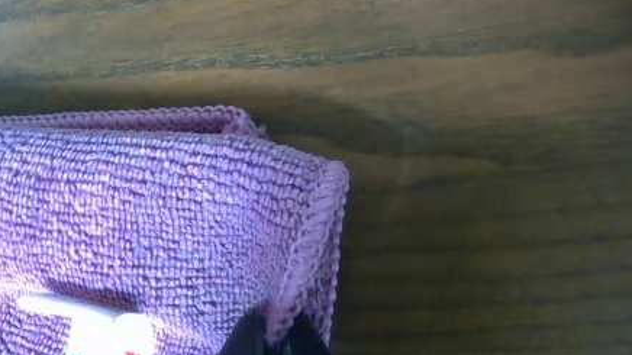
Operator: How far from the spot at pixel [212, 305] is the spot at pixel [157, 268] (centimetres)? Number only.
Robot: 1.4
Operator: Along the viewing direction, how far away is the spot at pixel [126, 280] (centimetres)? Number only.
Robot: 9.9
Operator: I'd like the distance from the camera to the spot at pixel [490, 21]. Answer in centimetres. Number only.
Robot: 9.7
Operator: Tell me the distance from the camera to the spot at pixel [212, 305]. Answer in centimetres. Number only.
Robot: 9.6
